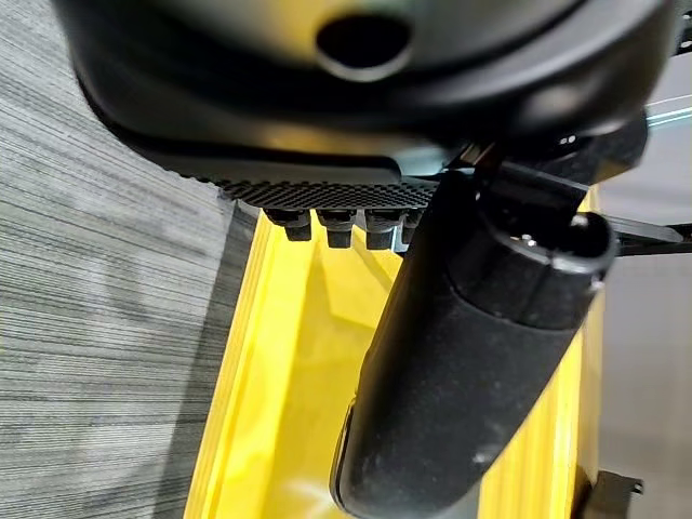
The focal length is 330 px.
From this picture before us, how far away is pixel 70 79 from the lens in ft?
1.510

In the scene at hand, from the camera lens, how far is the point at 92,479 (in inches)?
19.38

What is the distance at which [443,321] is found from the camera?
65 millimetres

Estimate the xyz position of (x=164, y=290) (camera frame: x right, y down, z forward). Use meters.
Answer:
(-0.340, 0.027, 0.566)

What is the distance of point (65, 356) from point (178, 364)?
0.161 meters

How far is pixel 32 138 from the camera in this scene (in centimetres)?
43.1

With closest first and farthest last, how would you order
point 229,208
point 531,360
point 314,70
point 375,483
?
point 314,70
point 531,360
point 375,483
point 229,208

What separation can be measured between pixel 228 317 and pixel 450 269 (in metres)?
0.666

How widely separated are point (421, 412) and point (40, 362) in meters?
0.593

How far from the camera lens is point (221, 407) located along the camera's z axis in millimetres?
470

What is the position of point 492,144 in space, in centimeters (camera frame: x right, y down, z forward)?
(2.3, -2.2, 5.6)

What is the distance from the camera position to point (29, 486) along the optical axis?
17.10 inches

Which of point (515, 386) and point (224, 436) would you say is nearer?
point (515, 386)

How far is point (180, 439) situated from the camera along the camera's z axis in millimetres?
592

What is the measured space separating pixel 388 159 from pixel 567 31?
3.0 centimetres

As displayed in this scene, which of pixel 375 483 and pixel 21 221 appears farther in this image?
pixel 21 221

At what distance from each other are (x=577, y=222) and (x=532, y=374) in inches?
1.24

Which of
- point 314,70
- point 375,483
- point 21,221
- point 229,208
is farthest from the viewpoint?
point 229,208

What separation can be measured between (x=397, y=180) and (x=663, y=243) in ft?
2.354

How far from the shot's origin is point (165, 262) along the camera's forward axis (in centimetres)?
56.4

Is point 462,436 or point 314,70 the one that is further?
point 462,436

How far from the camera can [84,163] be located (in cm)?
47.6

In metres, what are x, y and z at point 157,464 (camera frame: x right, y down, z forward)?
(-0.352, 0.327, 0.564)
